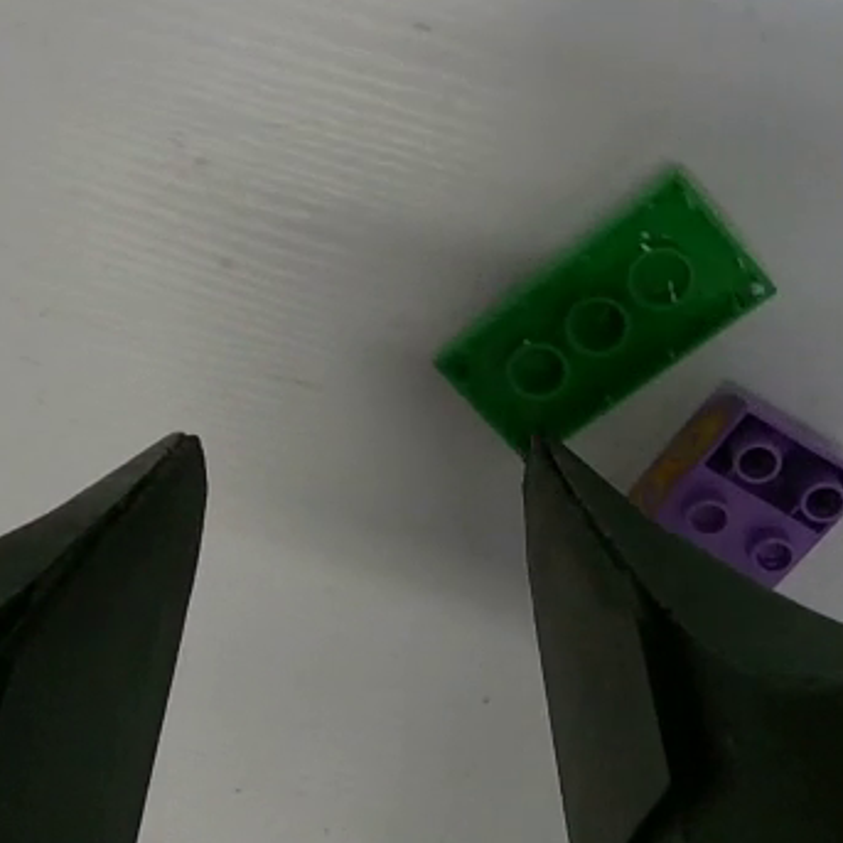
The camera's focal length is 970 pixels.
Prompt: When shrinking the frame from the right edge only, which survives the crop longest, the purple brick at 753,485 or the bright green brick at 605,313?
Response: The bright green brick.

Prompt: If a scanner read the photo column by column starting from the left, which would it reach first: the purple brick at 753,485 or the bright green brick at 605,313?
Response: The bright green brick.

